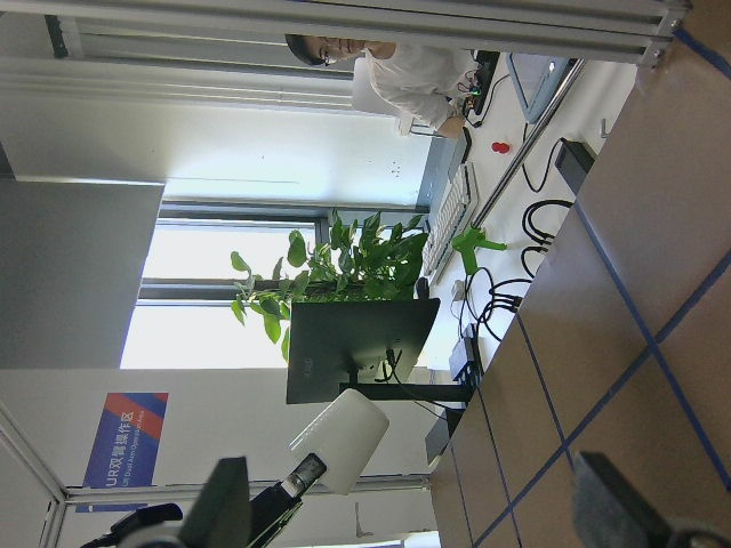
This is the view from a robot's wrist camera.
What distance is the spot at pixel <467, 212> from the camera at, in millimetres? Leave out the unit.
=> 1321
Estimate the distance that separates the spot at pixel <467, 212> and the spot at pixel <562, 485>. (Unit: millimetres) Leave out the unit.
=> 729
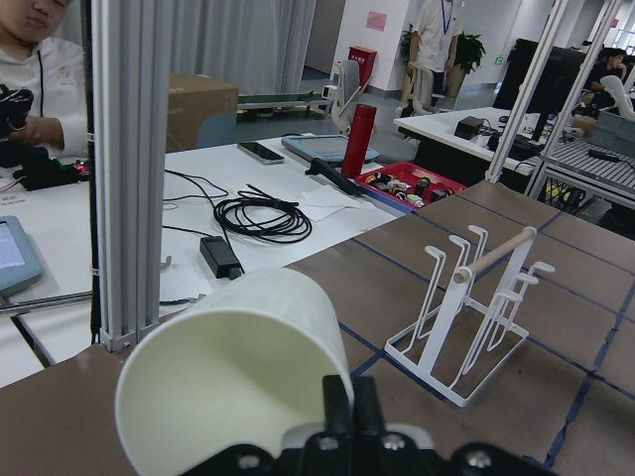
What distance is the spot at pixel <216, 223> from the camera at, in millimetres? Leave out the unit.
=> 1043
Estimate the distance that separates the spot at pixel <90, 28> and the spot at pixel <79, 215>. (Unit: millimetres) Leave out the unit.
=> 663
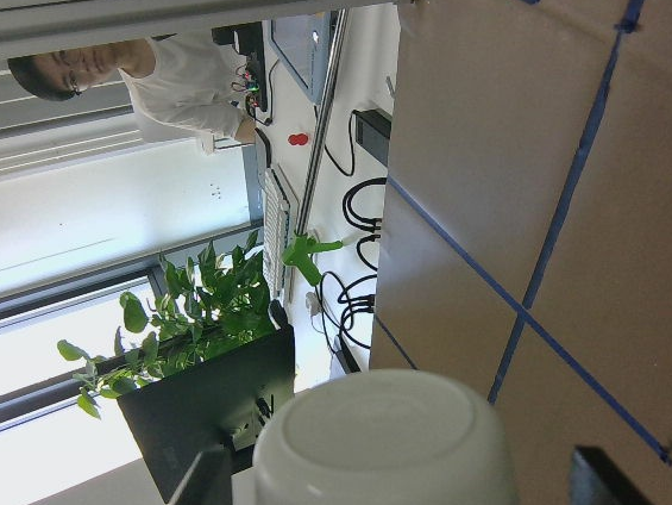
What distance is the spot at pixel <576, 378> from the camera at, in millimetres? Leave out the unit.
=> 458
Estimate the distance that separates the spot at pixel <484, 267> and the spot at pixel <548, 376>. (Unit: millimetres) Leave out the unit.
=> 116
